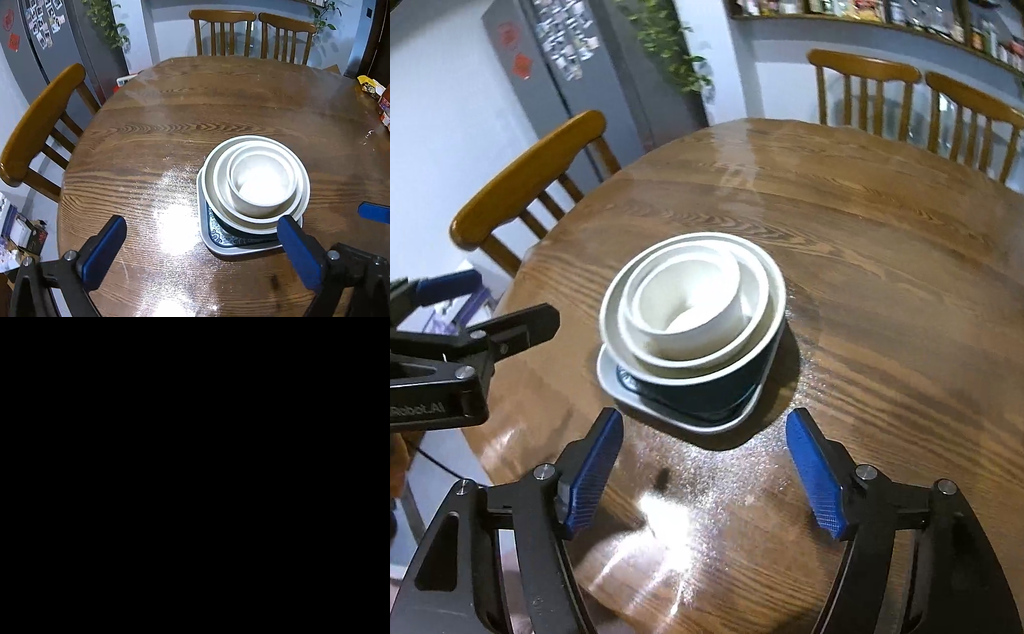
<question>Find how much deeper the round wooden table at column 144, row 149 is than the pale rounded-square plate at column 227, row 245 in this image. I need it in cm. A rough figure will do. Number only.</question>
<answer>13</answer>
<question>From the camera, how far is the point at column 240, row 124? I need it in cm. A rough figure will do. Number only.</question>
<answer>37</answer>
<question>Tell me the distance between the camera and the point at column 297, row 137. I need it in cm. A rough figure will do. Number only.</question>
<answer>34</answer>
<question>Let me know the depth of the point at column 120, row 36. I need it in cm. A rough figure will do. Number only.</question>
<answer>105</answer>
